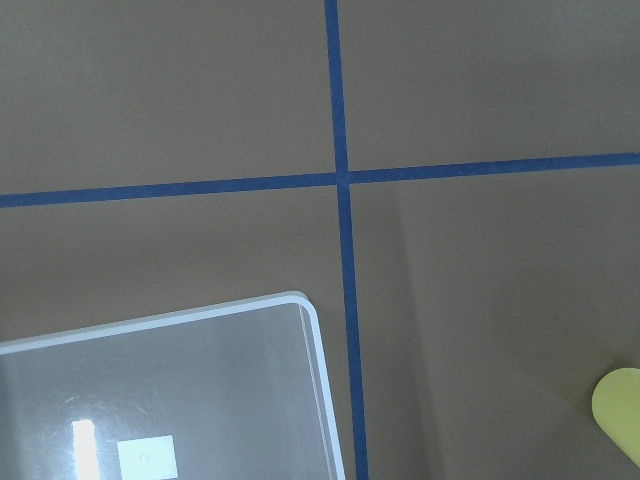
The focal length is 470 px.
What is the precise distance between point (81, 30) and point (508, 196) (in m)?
0.363

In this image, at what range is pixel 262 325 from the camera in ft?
1.215

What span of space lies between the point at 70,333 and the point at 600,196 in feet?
1.371

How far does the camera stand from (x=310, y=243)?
37.0cm

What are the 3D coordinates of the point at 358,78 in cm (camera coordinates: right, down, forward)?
(3.0, -13.0, 36.8)

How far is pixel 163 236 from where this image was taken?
371 mm

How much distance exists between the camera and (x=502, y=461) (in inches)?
14.64

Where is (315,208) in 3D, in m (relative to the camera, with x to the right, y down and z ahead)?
(-0.004, -0.027, 0.370)

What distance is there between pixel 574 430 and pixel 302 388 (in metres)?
0.220

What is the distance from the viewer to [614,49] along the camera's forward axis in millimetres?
365

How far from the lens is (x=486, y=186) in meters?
0.368

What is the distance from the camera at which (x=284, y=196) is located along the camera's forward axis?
1.213 feet

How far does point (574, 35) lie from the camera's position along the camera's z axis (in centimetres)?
36.5

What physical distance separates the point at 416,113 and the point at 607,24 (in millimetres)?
166

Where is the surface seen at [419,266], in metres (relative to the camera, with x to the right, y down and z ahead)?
(0.079, 0.019, 0.370)

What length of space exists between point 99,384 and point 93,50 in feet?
0.873

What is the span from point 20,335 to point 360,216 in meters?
0.290

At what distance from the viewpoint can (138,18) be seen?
36.8 cm
